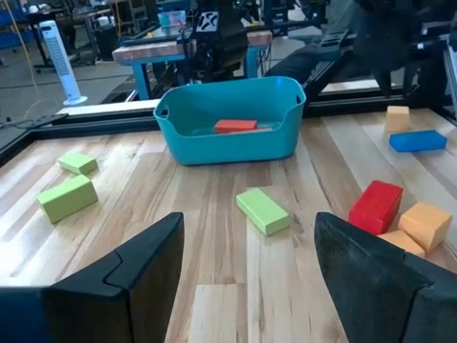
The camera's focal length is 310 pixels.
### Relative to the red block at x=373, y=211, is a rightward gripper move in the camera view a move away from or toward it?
Toward.

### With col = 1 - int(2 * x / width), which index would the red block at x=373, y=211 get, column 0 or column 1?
Column 0.

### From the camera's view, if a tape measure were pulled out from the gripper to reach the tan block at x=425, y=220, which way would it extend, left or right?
Right.

